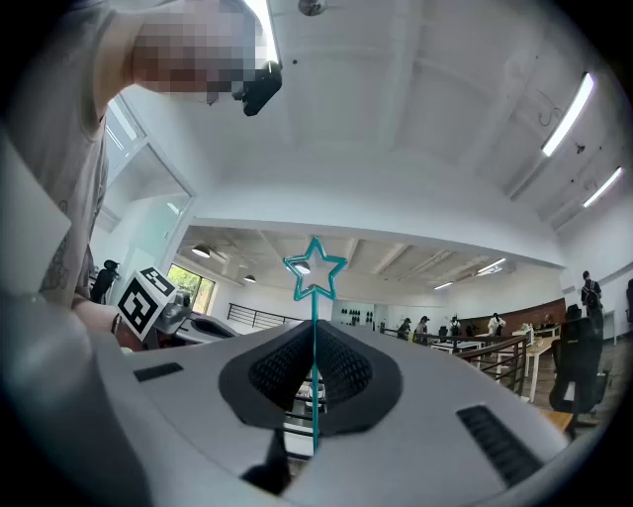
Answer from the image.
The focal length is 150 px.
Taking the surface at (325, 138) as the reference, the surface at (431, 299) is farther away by 3.8 m.
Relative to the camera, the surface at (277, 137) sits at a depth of 2.0 m.
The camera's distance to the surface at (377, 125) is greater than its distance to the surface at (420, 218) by 0.3 m.
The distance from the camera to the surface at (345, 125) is 1.8 m.
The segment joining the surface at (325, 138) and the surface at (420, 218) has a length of 1.8 m.
